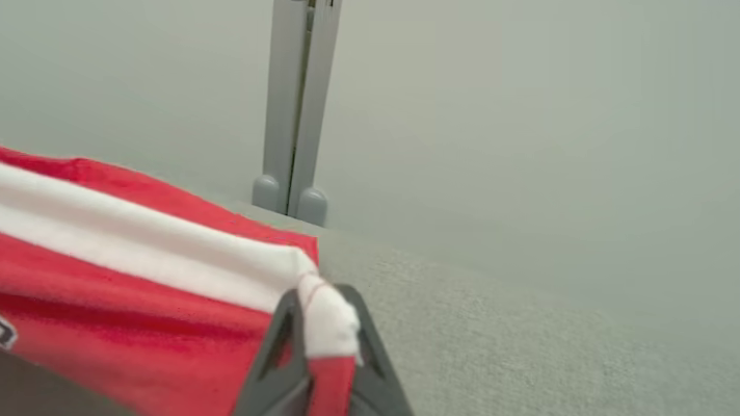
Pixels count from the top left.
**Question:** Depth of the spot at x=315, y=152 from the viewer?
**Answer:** Relative to the camera, the spot at x=315, y=152 sits at a depth of 68.7cm.

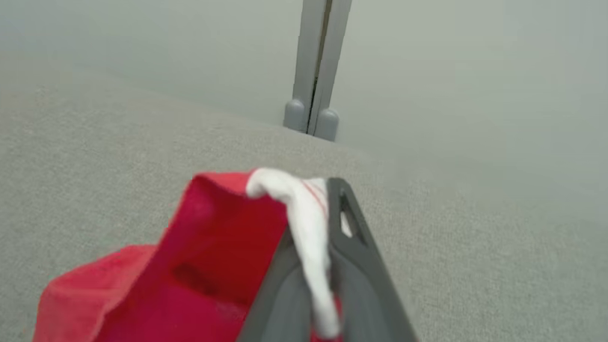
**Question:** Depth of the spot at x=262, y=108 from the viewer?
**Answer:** Relative to the camera, the spot at x=262, y=108 sits at a depth of 76.4cm.

